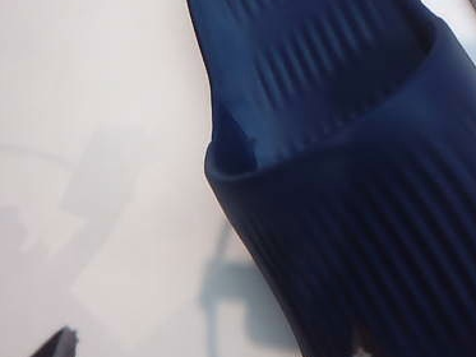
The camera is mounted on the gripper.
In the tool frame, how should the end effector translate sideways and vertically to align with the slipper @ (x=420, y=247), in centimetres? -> right: 5.1 and down: 4.2
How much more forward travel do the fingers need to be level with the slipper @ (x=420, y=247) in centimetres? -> 6.2
